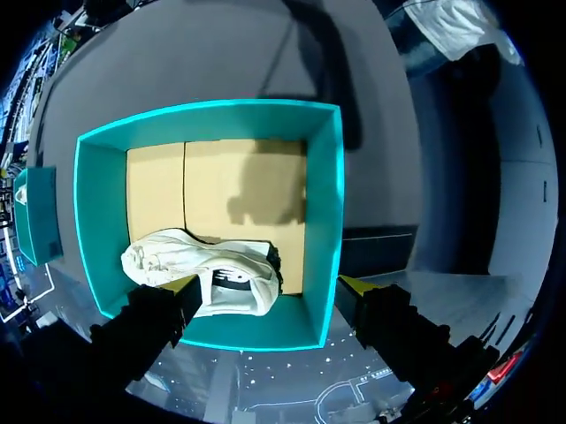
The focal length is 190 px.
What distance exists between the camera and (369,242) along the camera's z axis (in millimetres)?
337

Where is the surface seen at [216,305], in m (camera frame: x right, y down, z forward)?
(-0.086, 0.132, 0.230)

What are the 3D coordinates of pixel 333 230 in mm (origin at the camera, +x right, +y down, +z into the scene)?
(59, 20, 191)

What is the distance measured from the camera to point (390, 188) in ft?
1.073

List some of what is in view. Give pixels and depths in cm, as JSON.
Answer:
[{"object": "shoe", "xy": [239, 299], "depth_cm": 24.6}]

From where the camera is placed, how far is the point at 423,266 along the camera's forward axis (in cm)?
36.0

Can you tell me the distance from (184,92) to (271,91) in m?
0.170

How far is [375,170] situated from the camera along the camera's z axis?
32.0 centimetres

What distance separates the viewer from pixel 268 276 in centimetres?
23.7

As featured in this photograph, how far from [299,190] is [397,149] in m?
0.234

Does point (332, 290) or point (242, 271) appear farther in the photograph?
point (242, 271)

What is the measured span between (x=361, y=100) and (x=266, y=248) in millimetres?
342

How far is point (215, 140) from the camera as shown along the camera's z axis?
0.951 feet

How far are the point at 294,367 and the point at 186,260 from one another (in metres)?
0.411

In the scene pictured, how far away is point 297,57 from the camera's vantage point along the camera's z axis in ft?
0.922

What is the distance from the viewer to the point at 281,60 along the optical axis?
28.0 cm

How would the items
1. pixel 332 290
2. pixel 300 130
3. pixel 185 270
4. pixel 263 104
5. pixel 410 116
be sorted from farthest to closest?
pixel 410 116
pixel 300 130
pixel 185 270
pixel 332 290
pixel 263 104

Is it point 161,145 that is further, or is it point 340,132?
point 161,145
